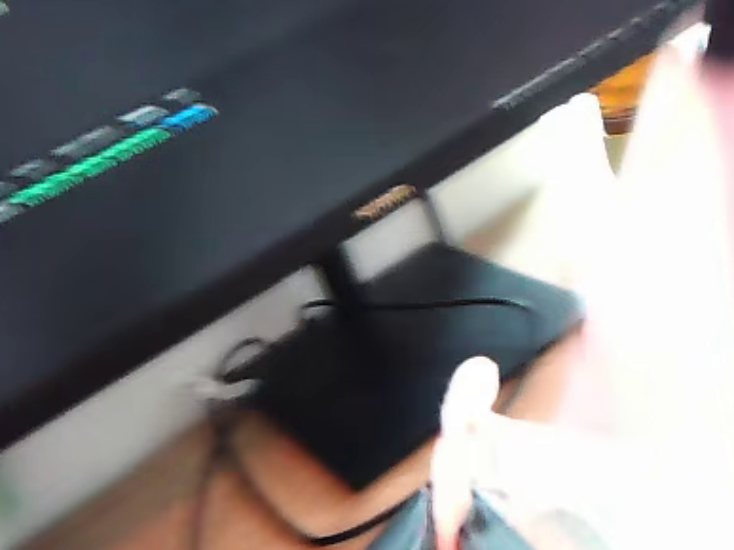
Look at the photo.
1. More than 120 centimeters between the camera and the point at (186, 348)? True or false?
False
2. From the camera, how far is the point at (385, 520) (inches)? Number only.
16.3
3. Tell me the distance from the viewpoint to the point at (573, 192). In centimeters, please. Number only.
65.9
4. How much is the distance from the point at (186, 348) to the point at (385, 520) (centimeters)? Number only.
19.4
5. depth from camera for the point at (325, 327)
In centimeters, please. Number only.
59.0
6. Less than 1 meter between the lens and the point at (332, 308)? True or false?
True
